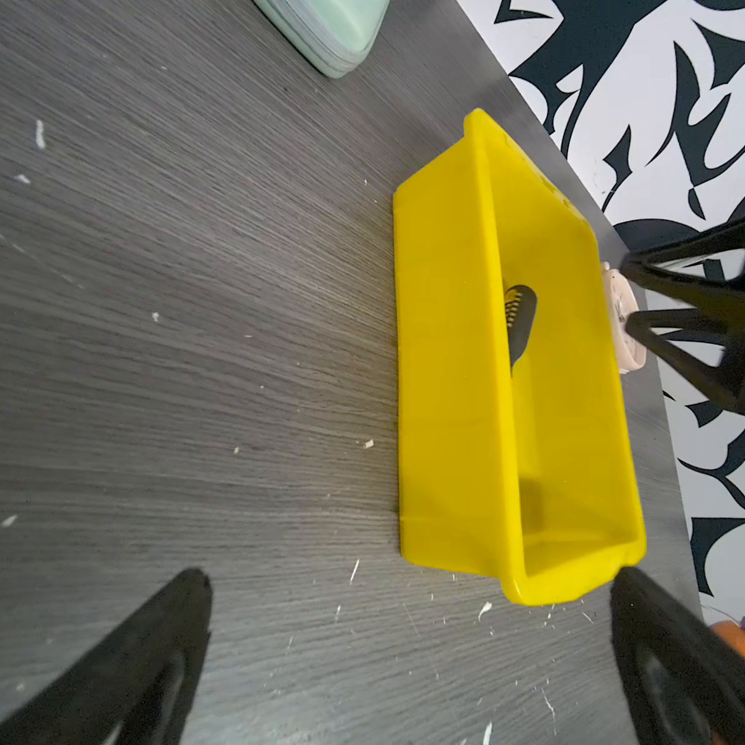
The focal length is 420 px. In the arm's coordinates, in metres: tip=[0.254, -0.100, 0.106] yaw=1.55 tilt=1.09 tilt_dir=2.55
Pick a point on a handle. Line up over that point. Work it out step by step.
Handle: pixel (519, 322)
Where the gripper would land: (212, 578)
Offset right in the image ≈ 0.183 m
Offset up in the image ≈ 0.148 m
Image right, in the arm's axes = (cos(yaw), sin(yaw)) = (cos(1.55), sin(1.55)) = (0.021, 1.000)
Image up, in the arm's axes = (-sin(yaw), cos(yaw)) = (-1.000, 0.021)
Move = offset right · image right + offset up · image up = 0.183 · (0.021, 1.000) + 0.148 · (-1.000, 0.021) = (-0.144, 0.186) m
New position = tip + move = (0.254, -0.100) + (-0.144, 0.186) = (0.110, 0.086) m
Length of the move = √((-0.144)² + 0.186²) = 0.235 m
Lined up already (within 0.02 m)? 0.235 ≥ 0.02, so no
